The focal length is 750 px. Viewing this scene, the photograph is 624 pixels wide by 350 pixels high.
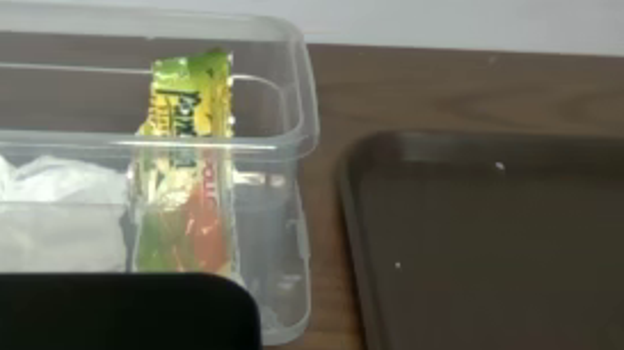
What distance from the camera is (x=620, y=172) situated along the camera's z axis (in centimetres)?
48.2

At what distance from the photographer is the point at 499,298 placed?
0.369 m

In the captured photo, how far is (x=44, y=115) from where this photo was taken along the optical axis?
40.2 cm

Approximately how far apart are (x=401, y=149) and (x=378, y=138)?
0.017m

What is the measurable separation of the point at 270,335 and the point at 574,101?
350 mm

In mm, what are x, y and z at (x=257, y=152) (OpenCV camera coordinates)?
(-20, -9, 278)

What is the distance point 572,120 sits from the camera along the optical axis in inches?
21.38

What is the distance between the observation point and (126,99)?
40.1cm

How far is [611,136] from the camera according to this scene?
20.73 inches

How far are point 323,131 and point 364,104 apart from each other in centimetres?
5.5

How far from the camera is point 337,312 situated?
0.355 m

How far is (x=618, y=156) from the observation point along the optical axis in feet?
1.604

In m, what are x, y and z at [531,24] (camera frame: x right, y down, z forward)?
(0.187, -0.129, 0.629)

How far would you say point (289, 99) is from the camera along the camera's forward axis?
0.359 metres

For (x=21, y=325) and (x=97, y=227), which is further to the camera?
(x=97, y=227)

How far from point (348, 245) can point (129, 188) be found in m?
0.144

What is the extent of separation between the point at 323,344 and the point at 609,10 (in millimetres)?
440

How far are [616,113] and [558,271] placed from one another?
0.215 m

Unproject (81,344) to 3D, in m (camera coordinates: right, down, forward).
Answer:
(-0.097, 0.071, 0.313)
